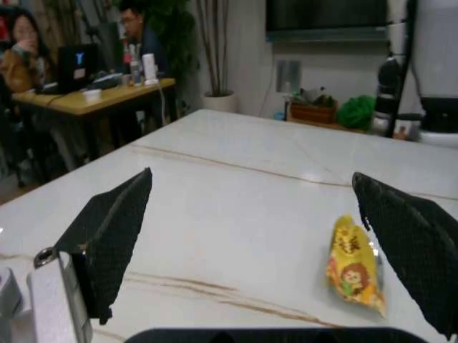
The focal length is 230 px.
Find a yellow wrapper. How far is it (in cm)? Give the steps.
Position in the image: (354, 267)
Edges: (325, 271), (376, 262)
Size in the image = √((376 - 325)² + (271 - 262)²) = 52 px
Real size ≈ 6.3 cm
Depth = focal length · real size / size in the image = 230 · 6.3 / 52 = 27.9 cm
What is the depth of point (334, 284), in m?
0.30
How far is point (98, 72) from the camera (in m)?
1.83
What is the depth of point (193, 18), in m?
2.58
